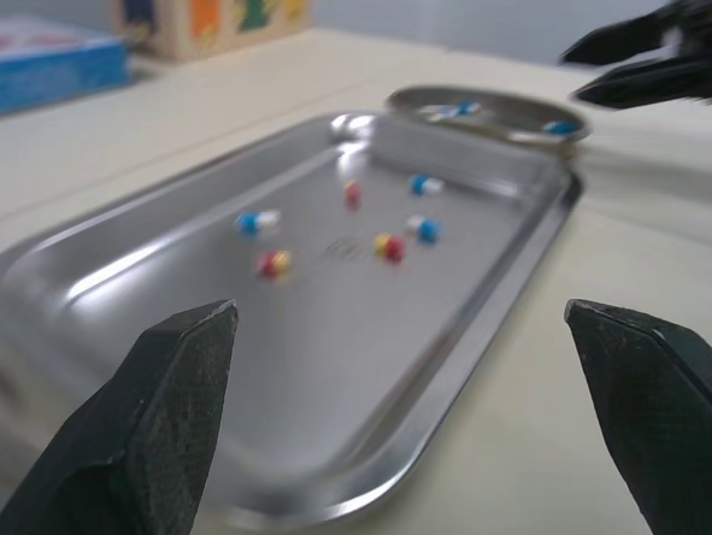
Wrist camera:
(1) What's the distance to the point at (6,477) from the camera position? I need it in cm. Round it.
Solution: 13 cm
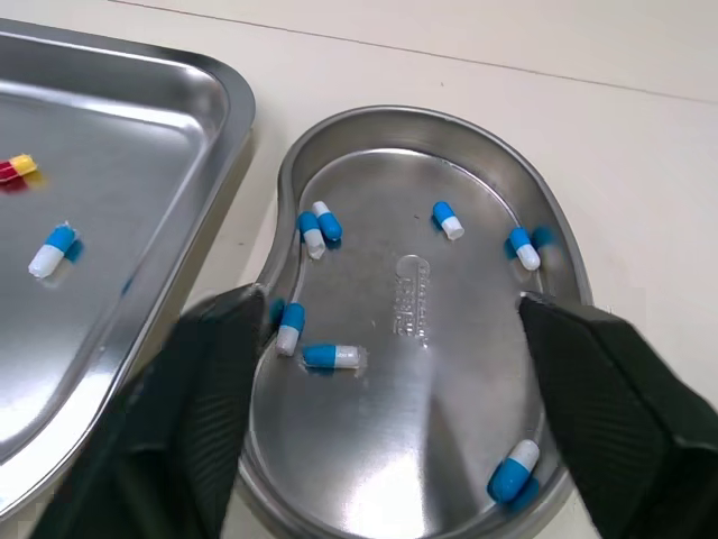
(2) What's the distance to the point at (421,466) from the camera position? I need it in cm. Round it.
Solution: 14 cm
